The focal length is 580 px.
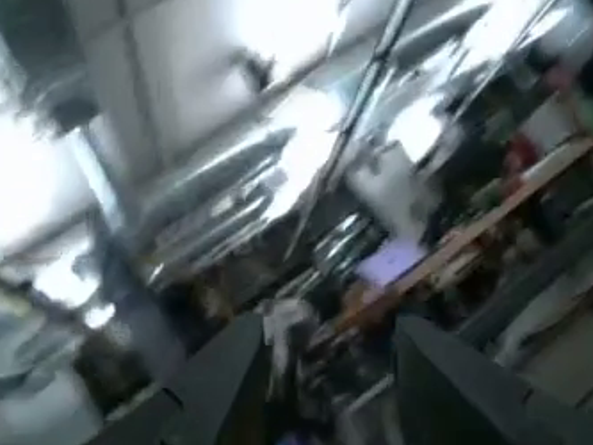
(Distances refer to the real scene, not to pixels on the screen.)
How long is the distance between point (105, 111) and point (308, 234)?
2394 millimetres

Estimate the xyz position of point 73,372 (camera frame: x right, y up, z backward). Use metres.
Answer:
(-1.910, -1.288, -4.789)

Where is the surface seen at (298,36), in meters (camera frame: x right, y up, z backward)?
(0.005, 1.328, -4.170)

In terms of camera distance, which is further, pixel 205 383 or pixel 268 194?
pixel 268 194

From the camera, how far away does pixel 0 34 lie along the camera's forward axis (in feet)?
7.29

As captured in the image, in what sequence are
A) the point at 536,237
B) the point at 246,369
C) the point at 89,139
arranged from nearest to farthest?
the point at 246,369 < the point at 536,237 < the point at 89,139

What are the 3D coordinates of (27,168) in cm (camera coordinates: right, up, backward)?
(-156.7, 31.6, -327.3)

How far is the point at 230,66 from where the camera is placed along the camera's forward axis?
3964mm

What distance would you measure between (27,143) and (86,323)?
1.95 metres

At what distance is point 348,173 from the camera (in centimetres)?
543.5

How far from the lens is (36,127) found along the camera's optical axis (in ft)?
9.70

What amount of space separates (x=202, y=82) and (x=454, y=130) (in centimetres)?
282.3

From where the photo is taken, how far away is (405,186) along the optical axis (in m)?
5.34

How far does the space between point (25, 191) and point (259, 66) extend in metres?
1.82

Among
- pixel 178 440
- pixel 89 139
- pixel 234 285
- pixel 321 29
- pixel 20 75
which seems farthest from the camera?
pixel 234 285

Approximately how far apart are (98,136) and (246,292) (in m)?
2.23

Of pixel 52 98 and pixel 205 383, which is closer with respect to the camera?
pixel 205 383

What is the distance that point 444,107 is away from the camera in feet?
18.76

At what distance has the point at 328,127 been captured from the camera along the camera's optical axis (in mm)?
5256

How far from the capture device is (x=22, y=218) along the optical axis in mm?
3694

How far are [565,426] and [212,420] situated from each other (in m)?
0.04

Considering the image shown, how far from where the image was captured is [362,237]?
5.33 meters

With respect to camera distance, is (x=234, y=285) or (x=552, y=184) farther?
(x=234, y=285)
